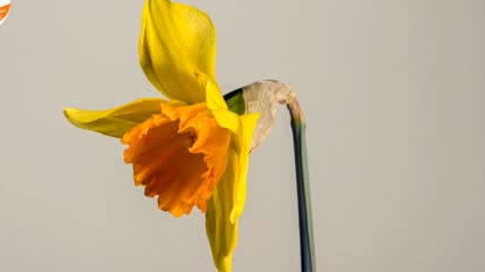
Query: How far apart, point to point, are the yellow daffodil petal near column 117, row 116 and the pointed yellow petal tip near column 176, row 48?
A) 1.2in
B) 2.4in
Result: A)
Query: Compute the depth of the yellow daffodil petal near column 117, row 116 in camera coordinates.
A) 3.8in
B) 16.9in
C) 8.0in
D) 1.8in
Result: B)
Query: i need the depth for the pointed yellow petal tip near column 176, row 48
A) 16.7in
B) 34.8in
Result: A)
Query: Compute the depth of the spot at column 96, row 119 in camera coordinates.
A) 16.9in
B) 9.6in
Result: A)
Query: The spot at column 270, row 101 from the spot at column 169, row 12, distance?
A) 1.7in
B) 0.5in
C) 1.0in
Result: A)
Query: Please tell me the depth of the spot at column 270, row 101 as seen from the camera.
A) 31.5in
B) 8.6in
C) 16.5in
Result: C)
